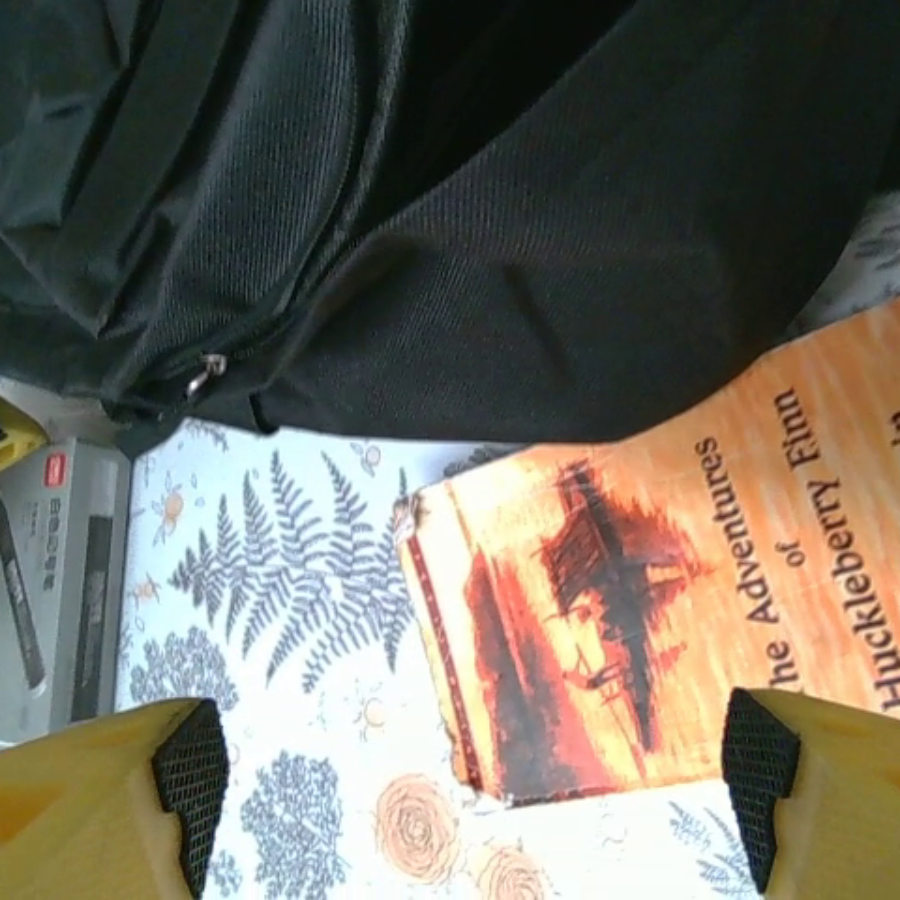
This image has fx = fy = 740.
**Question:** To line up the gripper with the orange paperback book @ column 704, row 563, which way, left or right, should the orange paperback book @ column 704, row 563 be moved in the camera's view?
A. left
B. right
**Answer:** A

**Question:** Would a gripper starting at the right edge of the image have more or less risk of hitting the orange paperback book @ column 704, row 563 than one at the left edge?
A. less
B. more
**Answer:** B

